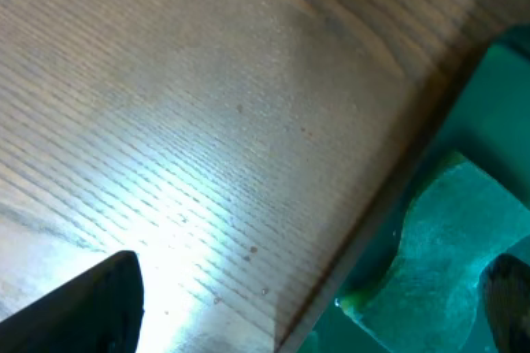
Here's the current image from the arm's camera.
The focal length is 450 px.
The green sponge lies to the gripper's right.
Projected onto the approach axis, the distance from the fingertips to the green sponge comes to 13.3 centimetres.
